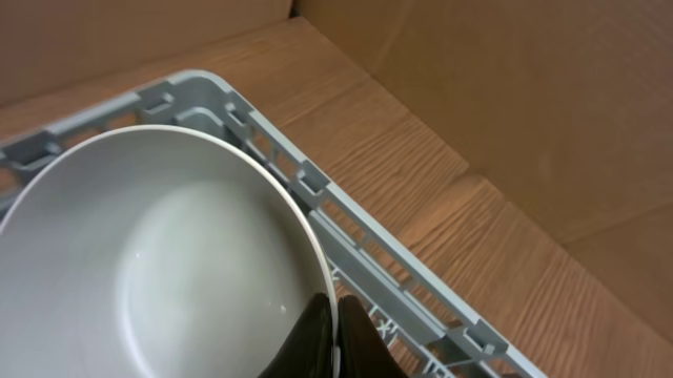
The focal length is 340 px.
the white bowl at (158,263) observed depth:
14.4 cm
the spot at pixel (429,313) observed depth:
29.0 cm
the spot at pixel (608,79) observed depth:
34.6 cm
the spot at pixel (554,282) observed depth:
43.3 cm
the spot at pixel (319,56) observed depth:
53.7 cm
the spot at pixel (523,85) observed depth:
40.1 cm
